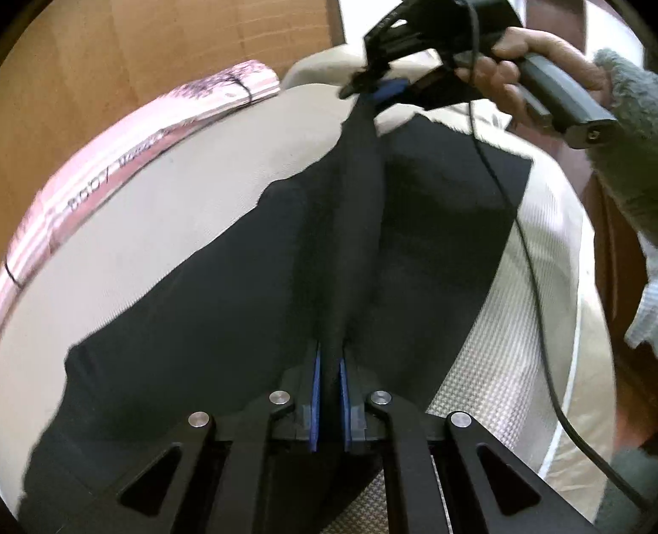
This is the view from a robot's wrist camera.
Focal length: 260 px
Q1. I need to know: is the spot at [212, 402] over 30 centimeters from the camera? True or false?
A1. False.

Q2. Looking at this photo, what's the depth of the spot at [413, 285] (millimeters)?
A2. ~162 millimeters.

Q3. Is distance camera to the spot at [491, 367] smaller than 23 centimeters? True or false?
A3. True.

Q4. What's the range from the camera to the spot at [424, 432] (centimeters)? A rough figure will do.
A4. ~6 centimeters.

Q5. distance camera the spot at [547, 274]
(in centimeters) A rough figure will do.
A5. ~16 centimeters.

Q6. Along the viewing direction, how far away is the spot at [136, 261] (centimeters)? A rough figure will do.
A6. ~22 centimeters.

